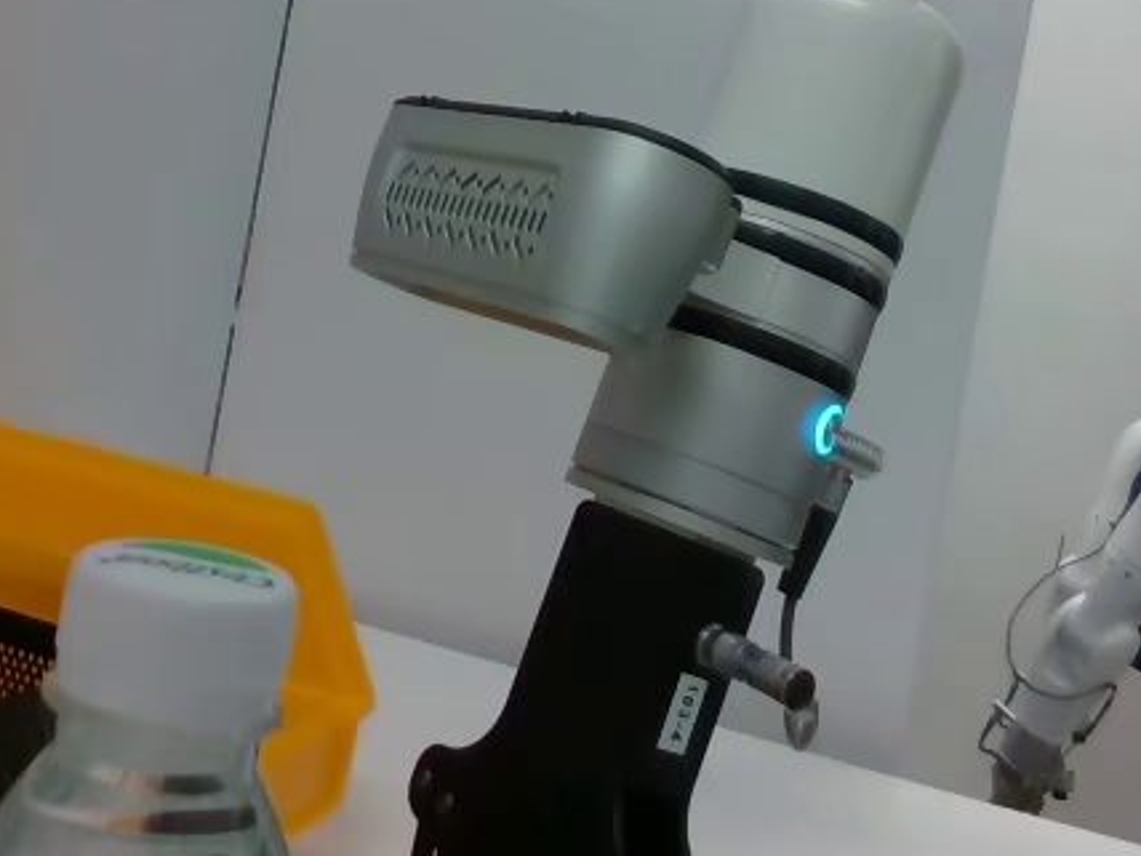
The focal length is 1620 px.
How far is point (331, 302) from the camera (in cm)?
92.0
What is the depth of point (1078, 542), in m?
1.911
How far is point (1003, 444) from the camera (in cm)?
242.2
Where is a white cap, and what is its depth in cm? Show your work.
Position in the image: (171, 630)
Edges: (61, 613), (289, 654)
Size in the image = sqrt((289 - 61)^2 + (654 - 613)^2) = 232 px
Physical size: about 3.1 cm
Depth = focal length * physical size / size in the image = 1620 * 3.1 / 232 = 21.6 cm
